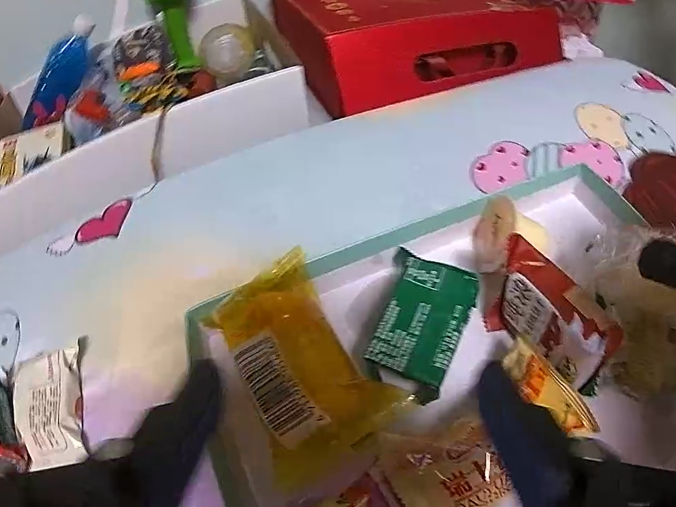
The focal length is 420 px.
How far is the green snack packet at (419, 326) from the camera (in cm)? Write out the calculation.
Physical size ~ 4.1 cm
Edge pixels: (383, 314), (458, 340)
Size in pixels = sqrt((458 - 383)**2 + (340 - 314)**2) = 79 px
Distance from the camera = focal length * physical size / size in pixels = 420 * 4.1 / 79 = 21.8 cm
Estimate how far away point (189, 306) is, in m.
0.258
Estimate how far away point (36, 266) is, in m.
0.288
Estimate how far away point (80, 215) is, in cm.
35.5
